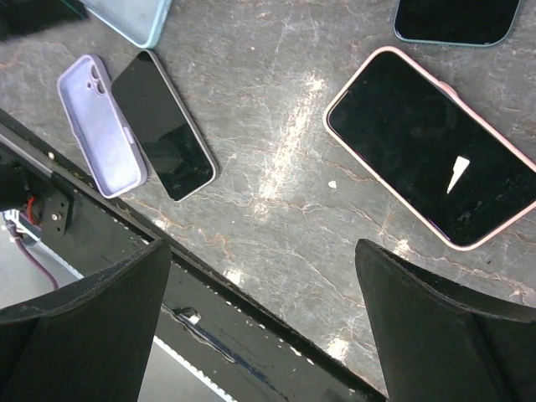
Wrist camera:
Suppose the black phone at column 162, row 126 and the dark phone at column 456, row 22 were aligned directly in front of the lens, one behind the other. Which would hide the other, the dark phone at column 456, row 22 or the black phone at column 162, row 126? the dark phone
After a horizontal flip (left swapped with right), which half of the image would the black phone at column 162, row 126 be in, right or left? right
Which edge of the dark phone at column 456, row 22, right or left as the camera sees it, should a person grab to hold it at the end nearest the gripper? left
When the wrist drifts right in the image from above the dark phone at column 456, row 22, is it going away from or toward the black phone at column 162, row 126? away from
